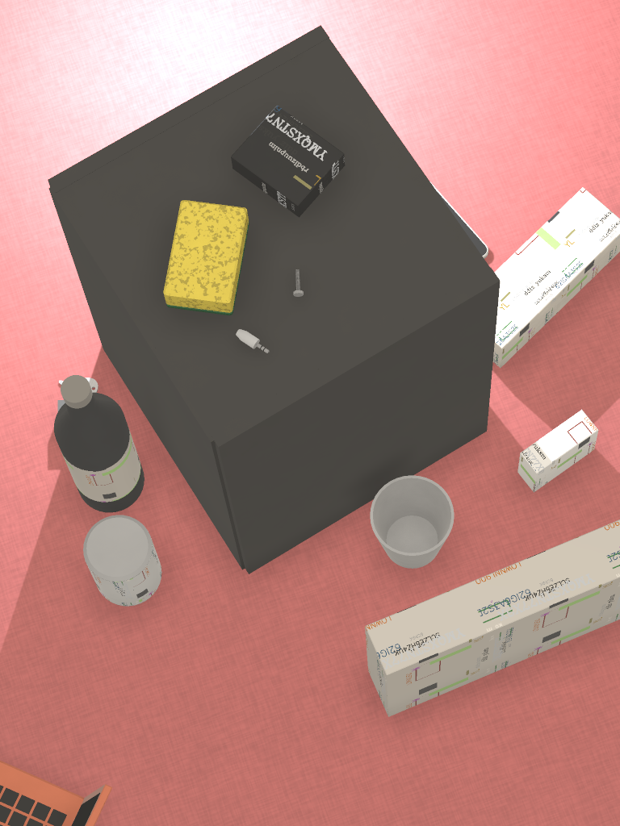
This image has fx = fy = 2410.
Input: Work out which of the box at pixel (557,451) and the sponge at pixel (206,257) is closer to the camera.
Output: I'd say the sponge.
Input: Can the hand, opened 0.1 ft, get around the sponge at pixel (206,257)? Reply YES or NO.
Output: NO.
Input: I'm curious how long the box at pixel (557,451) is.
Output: Looks like 0.3 ft.
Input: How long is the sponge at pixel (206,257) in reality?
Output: Estimated 0.3 ft.
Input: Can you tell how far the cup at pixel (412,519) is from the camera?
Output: Somewhere near 8.8 ft.
